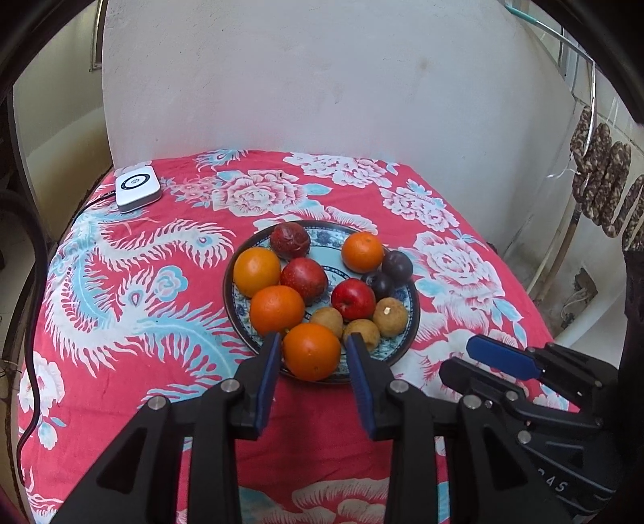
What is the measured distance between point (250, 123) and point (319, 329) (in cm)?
34.1

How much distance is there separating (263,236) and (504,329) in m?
0.259

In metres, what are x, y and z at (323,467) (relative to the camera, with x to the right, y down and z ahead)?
(0.007, 0.107, 0.108)

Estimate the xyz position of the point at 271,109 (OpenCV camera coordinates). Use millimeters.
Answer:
(-60, -254, 312)

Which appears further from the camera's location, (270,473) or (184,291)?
(184,291)

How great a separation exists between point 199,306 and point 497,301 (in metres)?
0.297

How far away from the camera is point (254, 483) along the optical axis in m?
0.095

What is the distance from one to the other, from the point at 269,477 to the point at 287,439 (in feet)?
0.085

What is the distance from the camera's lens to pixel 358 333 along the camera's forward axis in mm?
117

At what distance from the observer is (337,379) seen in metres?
0.135

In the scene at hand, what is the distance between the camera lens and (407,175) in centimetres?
41.3

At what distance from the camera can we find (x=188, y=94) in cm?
25.1

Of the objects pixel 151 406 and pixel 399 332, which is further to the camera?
pixel 399 332

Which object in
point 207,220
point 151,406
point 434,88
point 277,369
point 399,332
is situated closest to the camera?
point 151,406

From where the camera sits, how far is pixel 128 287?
16.2 cm

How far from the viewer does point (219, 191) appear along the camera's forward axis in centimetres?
26.7

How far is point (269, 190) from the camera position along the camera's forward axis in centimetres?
28.2
